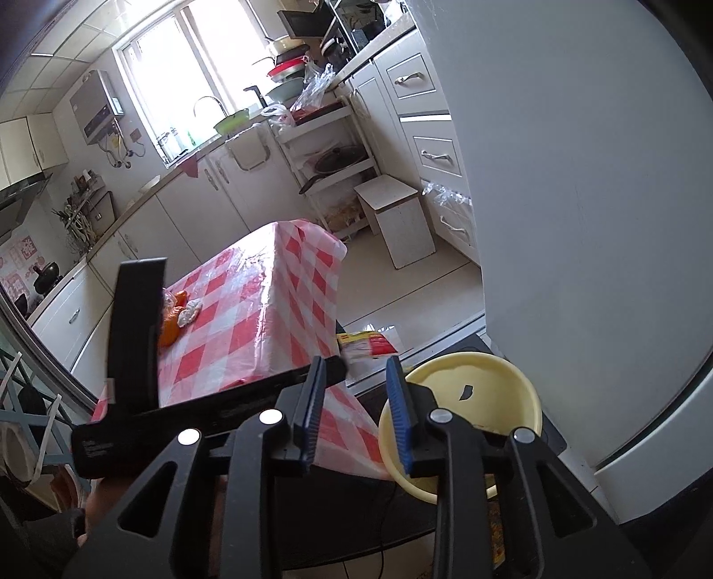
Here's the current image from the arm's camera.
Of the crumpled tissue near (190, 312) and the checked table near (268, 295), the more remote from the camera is the crumpled tissue.
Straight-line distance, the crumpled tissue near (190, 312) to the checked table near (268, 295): eight inches.
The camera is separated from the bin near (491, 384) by fifteen inches.
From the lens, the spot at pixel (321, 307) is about twenty-five inches away.
